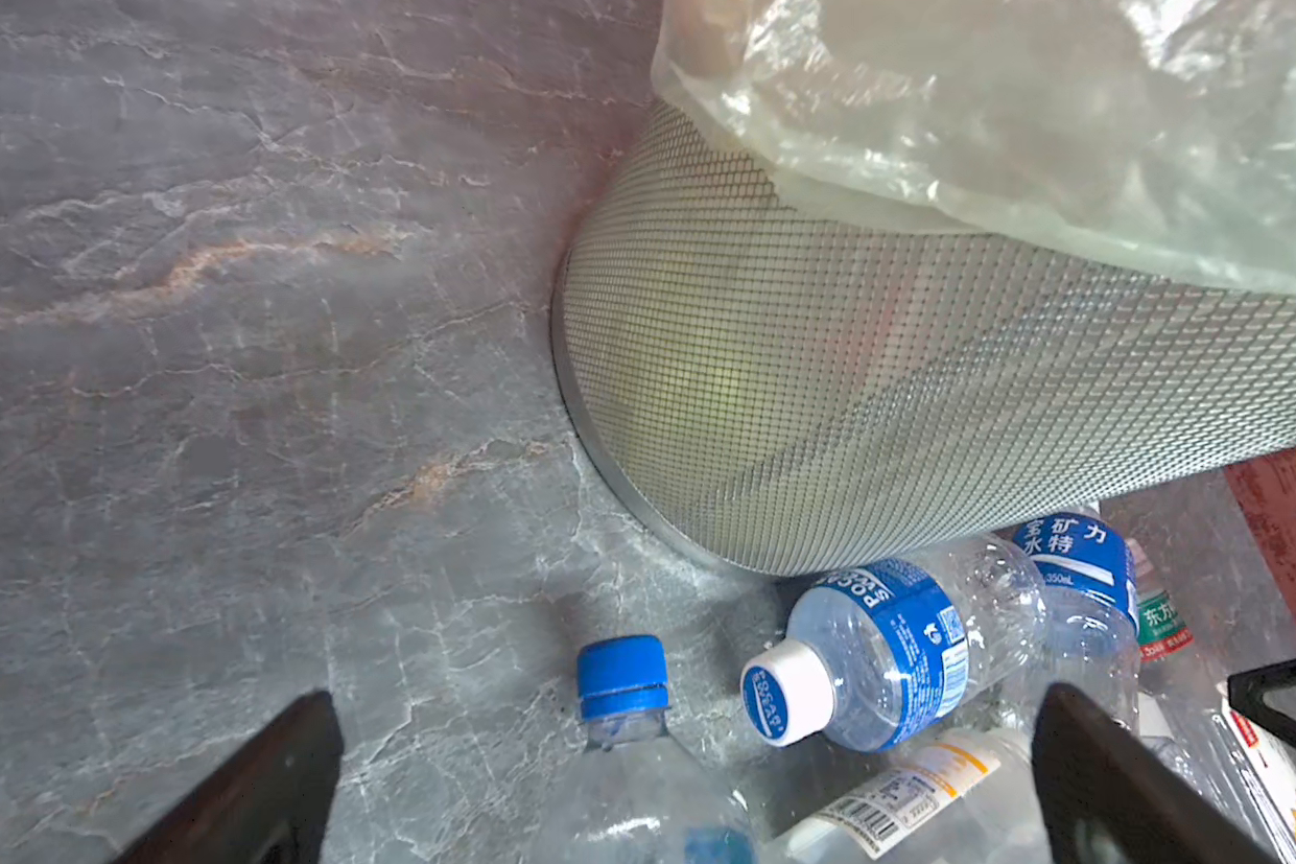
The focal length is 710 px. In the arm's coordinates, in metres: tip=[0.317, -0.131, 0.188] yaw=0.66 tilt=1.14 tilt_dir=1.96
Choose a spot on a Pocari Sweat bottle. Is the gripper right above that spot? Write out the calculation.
Pocari Sweat bottle: at (913, 629)
Going straight down, the gripper lands at: (383, 803)
Error right in the image ≈ 0.178 m
Error up in the image ≈ 0.054 m
Image right, in the arm's axes = (cos(yaw), sin(yaw)) = (cos(0.66), sin(0.66)) = (0.790, 0.613)
Image up, in the arm's axes = (-sin(yaw), cos(yaw)) = (-0.613, 0.790)
Move = error right × image right + error up × image up = 0.178 × (0.790, 0.613) + 0.054 × (-0.613, 0.790) = (0.108, 0.152) m
Target = tip + move = (0.317, -0.131) + (0.108, 0.152) = (0.425, 0.021) m
Distance to move = √(0.108² + 0.152²) = 0.186 m
Lined up (within 0.02 m)? 0.186 ≥ 0.02, so no
